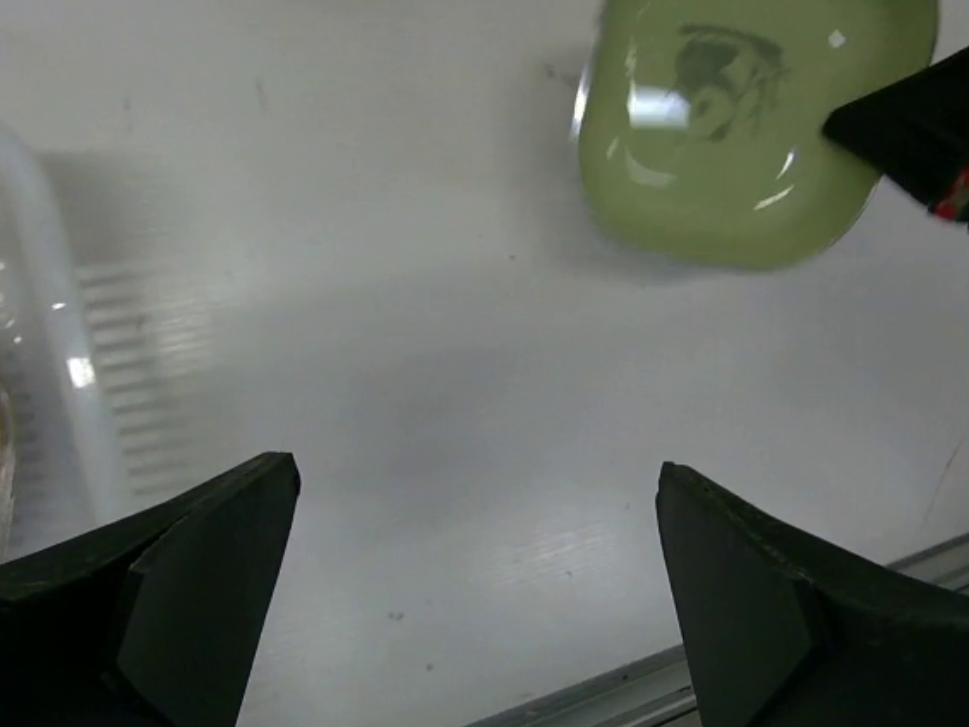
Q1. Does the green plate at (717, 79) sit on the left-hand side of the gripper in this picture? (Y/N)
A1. N

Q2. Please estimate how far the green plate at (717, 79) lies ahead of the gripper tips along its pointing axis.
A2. 242 mm

